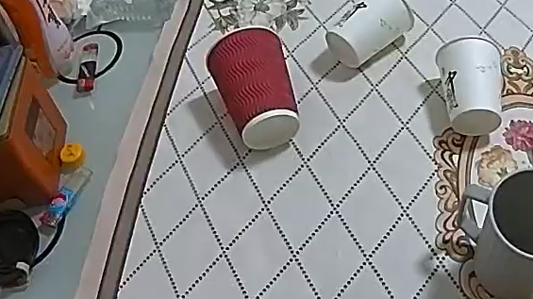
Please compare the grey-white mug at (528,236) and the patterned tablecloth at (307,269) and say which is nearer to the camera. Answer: grey-white mug
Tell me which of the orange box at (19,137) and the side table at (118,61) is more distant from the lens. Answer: side table
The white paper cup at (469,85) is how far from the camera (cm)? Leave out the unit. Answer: 58.5
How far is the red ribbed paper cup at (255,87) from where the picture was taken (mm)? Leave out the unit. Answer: 590
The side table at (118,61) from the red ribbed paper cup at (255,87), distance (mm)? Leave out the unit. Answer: 254
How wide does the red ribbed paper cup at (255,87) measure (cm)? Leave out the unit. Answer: 7.5
